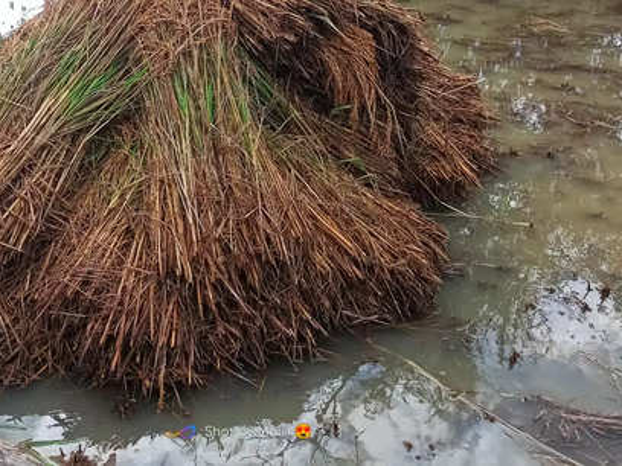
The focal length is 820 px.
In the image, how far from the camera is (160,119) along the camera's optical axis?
153 inches

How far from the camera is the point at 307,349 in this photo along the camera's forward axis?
12.8 ft

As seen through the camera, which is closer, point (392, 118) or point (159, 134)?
point (159, 134)

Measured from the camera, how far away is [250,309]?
3.63 meters

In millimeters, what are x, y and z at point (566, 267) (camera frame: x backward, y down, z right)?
(-4744, 192, 1424)

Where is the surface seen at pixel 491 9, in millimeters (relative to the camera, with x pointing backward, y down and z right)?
(-9141, -2431, 1955)

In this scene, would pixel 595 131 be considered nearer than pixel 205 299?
No

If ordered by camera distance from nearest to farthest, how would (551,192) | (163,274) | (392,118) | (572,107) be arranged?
(163,274) → (392,118) → (551,192) → (572,107)

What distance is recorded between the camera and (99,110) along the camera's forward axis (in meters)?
3.92

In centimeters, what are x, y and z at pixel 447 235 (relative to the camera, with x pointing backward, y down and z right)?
(-483, 1, 78)

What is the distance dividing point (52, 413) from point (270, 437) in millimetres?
938

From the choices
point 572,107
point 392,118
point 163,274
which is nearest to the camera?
point 163,274

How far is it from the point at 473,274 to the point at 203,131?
1749mm

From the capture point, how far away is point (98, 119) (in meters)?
3.92

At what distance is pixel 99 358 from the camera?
351cm

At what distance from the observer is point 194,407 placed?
11.6 ft

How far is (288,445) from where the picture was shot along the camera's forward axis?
11.2 ft

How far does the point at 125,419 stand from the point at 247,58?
6.26ft

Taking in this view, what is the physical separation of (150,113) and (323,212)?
3.18 feet

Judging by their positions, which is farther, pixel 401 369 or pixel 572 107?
pixel 572 107

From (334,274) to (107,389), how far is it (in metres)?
1.16

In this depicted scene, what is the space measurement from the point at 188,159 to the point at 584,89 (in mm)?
4581

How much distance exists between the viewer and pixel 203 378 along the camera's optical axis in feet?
11.8
